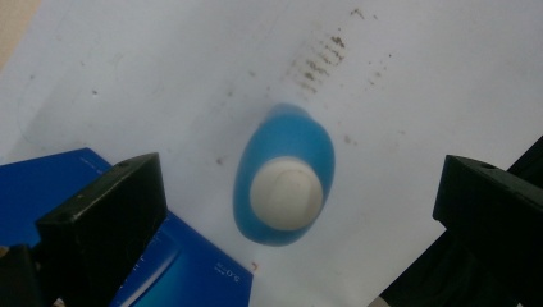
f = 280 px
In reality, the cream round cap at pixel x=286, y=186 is 3.2 centimeters wide.
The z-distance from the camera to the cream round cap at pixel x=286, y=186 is 11.8 centimeters.
